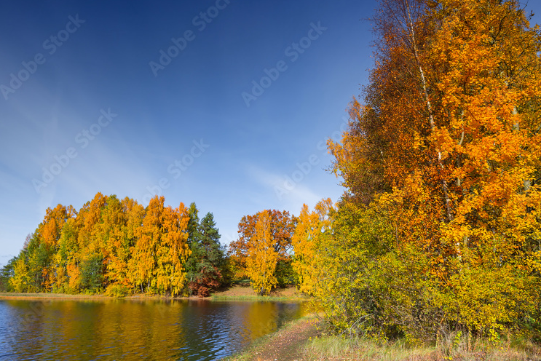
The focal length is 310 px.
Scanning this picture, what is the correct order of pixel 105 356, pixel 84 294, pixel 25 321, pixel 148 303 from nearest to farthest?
pixel 105 356 → pixel 25 321 → pixel 148 303 → pixel 84 294

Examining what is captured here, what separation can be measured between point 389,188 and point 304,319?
1641cm

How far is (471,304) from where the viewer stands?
38.8ft

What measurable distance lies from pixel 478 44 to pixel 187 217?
52.5 metres

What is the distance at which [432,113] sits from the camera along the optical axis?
15918mm

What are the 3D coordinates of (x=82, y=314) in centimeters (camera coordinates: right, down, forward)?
(-1941, 1387, 3015)

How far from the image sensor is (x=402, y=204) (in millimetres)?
14665

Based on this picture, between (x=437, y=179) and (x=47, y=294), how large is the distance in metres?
67.7

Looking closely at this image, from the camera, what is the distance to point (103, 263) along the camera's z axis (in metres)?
57.7

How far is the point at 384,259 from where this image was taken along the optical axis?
13.5m

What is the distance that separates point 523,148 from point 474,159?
2588 mm

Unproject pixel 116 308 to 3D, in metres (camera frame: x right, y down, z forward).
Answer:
(-19.39, 16.01, 37.08)

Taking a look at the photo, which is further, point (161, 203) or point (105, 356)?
point (161, 203)

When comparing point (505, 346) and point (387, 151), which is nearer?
point (505, 346)

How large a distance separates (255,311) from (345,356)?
87.7 ft

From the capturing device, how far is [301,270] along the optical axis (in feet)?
140

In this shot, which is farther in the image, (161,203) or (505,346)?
(161,203)

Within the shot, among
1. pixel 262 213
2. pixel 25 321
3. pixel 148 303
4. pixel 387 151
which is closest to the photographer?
pixel 387 151

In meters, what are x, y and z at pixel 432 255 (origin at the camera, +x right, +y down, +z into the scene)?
(6.14, 2.94, 13.03)

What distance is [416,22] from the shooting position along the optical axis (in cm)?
1744

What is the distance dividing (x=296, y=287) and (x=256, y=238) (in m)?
12.8

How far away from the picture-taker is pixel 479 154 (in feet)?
42.4

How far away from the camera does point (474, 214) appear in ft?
45.6
